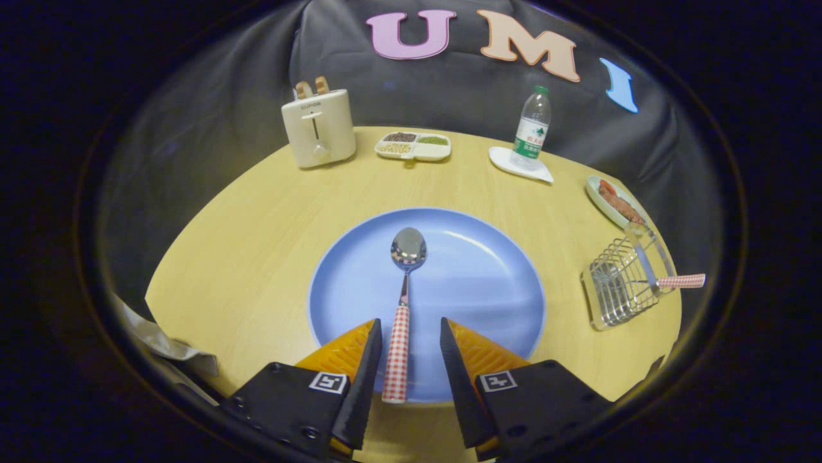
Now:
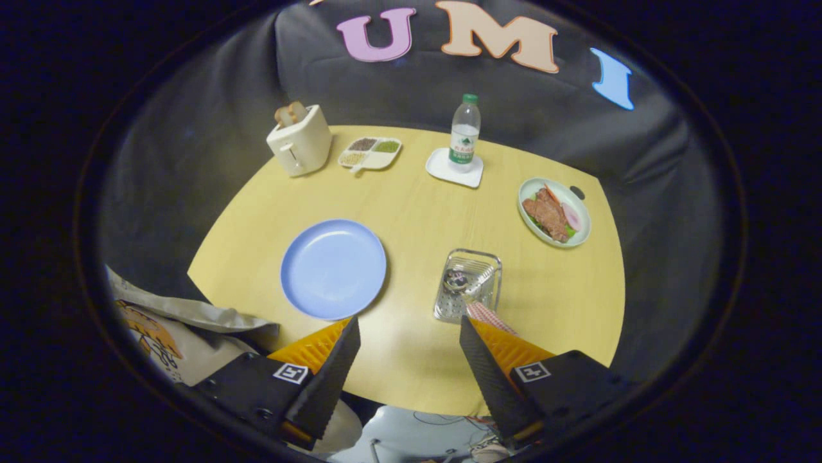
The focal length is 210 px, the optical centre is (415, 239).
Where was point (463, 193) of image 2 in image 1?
[539, 188]
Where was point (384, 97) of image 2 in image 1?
[415, 95]
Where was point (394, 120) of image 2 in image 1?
[422, 122]
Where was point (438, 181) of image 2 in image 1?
[507, 175]
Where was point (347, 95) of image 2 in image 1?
[369, 91]
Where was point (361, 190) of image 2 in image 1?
[415, 182]
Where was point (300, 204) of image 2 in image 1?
[323, 198]
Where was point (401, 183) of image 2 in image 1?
[471, 175]
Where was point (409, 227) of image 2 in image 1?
[512, 223]
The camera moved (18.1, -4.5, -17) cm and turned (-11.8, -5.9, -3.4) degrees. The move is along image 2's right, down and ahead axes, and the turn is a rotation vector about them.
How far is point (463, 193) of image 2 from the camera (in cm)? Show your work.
Same point in image 1: (539, 188)
Lens distortion: too large to triangulate
Depth by eye ≈ 46.1 cm
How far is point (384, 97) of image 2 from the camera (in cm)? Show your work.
Same point in image 1: (415, 95)
Lens distortion: too large to triangulate
Depth by eye ≈ 54.7 cm
